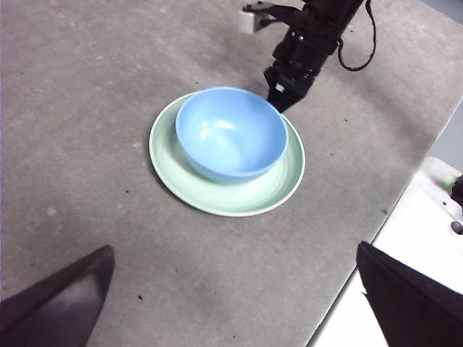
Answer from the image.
To be in line with the blue bowl at [232, 134], the fingertips should slide 7 mm left.
To be in line with the green plate at [256, 196], the fingertips should slide 23 mm right.
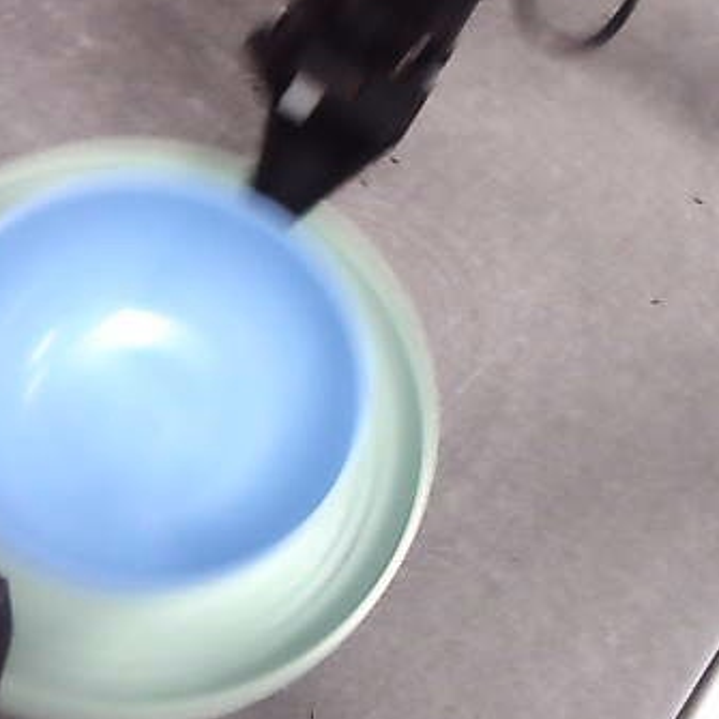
To be in line with the green plate at [104, 659], the fingertips should slide 78 mm left.
To be in line with the blue bowl at [140, 368], the fingertips should slide 78 mm left.
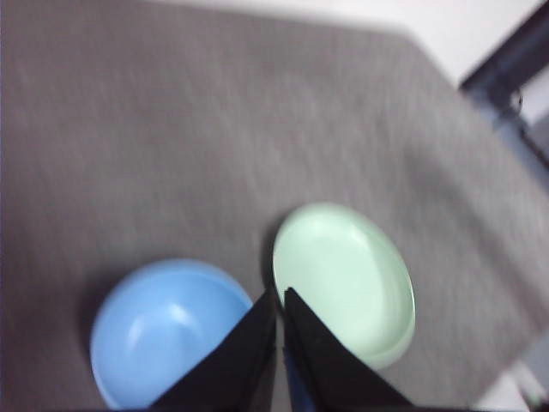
To be in line with the green plate at [332, 255], the fingertips should slide 66 mm right.
To be in line with the blue bowl at [174, 309], the fingertips should slide 102 mm left.
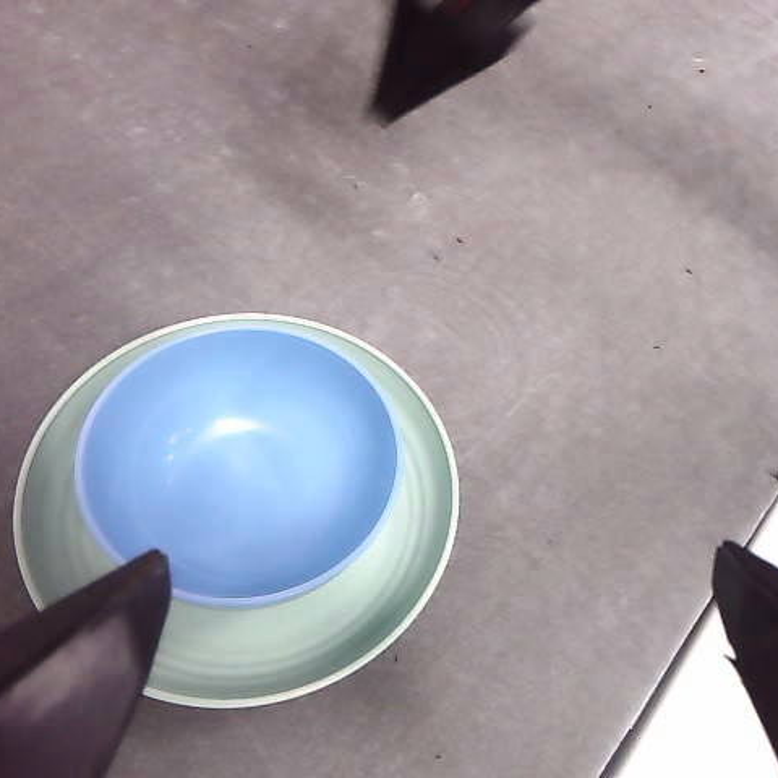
To be in line with the blue bowl at [240, 453], the fingertips should slide 104 mm left.
To be in line with the green plate at [222, 657], the fingertips should slide 97 mm left.
